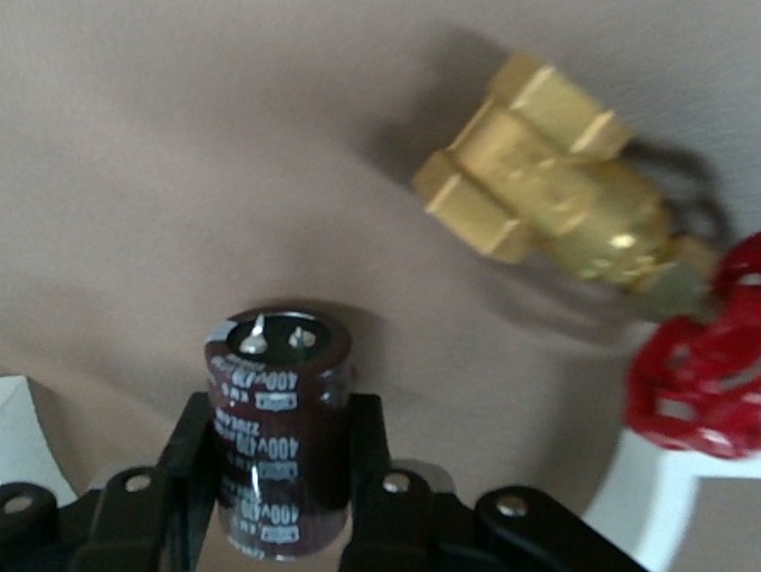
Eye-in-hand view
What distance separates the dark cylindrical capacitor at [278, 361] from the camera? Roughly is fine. 5 in
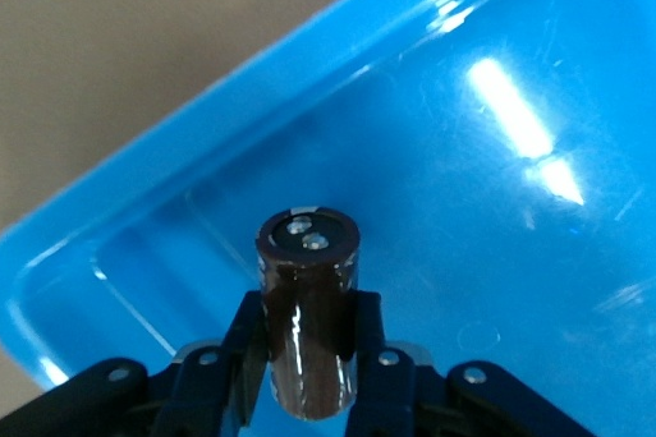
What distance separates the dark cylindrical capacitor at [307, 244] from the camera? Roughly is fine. 6 in
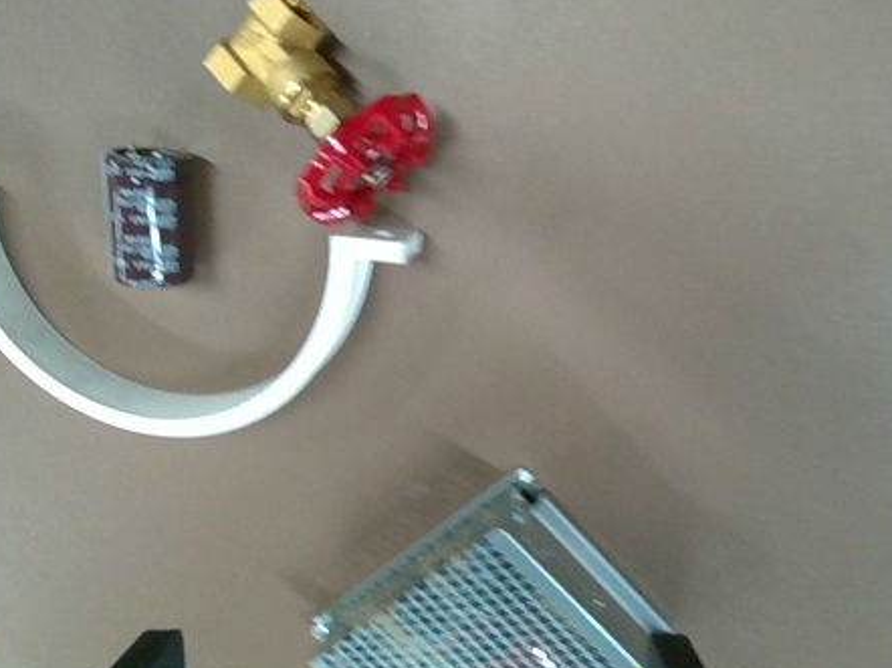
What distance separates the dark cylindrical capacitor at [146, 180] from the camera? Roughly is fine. 11 in
